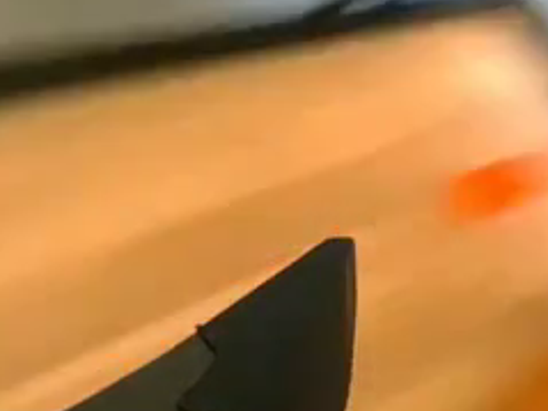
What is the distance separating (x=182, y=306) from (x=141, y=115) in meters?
0.131

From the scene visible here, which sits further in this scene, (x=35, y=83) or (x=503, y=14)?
(x=503, y=14)

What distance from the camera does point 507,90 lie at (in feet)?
2.208

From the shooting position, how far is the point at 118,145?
466 mm

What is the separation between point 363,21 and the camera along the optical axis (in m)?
0.638

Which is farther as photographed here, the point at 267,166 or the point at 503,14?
the point at 503,14

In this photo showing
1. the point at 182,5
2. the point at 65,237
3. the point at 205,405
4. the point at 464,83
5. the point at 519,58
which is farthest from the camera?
the point at 182,5

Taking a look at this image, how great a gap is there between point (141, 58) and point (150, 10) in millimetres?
1485

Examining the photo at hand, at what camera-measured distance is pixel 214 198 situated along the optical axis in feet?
1.528

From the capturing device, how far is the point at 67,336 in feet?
1.292

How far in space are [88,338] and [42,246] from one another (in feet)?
0.191

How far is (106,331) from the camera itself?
15.90 inches

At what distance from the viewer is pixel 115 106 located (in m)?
0.483

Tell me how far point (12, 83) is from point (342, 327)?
0.414 metres

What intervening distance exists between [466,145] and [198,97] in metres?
0.224

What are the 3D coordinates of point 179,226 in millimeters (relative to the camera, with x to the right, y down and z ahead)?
(-51, 11, 448)

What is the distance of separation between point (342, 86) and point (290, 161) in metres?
0.104

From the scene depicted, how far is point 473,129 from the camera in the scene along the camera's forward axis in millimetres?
612

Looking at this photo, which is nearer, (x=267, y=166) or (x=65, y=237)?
(x=65, y=237)

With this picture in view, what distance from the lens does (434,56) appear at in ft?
2.151

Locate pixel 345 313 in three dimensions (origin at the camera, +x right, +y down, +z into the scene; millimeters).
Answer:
(9, 13, 94)

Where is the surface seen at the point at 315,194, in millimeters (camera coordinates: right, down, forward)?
(29, -8, 497)

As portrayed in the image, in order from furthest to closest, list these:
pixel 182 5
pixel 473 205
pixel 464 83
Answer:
pixel 182 5, pixel 464 83, pixel 473 205
